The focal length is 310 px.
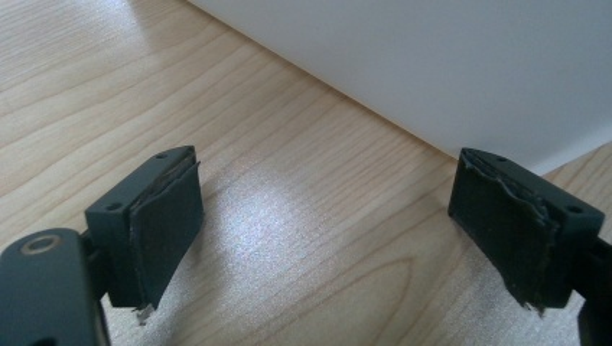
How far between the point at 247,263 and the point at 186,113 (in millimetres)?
68

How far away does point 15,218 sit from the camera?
0.357 feet

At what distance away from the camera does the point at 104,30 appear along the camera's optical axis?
5.89 inches

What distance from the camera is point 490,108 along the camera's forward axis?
9.4cm

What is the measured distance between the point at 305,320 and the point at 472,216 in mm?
61

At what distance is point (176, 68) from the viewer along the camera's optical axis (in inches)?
5.55

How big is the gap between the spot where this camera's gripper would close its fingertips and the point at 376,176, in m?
0.02

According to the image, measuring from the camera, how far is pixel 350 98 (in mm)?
136

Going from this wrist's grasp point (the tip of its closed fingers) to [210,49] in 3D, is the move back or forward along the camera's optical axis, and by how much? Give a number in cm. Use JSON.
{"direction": "forward", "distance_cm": 3.4}

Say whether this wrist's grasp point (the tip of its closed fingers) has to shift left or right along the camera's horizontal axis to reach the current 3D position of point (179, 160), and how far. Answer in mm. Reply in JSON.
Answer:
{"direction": "left", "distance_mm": 45}

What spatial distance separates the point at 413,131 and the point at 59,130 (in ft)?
0.47

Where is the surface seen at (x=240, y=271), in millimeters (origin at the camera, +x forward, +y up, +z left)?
(104, -33, 21)

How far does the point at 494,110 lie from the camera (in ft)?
0.31

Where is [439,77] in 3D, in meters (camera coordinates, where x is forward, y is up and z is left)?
(0.098, 0.030, -0.042)

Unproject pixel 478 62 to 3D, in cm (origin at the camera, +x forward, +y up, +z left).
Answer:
(8.6, 3.0, -4.8)

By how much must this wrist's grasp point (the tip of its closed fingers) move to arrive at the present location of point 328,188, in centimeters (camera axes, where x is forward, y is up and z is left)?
(0.5, 0.1, 0.2)

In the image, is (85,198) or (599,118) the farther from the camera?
(85,198)

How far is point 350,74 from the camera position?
0.12 metres

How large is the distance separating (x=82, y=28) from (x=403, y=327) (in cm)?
19.0

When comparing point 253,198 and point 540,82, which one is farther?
point 253,198

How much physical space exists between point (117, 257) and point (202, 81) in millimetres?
95

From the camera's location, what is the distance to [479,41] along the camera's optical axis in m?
0.08

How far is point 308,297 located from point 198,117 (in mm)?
84

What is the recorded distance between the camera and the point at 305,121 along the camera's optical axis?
130 millimetres
